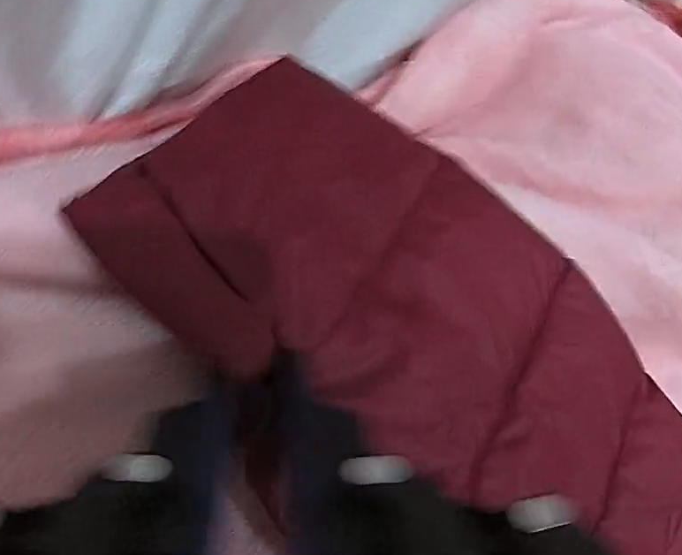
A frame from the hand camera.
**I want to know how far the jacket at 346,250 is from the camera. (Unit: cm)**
I'd estimate 14.6 centimeters.

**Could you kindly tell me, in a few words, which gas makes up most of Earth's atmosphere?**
Mostly nitrogen gas.

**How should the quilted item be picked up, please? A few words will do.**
Gently pinch a loose edge.

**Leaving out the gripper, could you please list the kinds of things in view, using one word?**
Fabrics

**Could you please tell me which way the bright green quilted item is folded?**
It's dark red, not green.

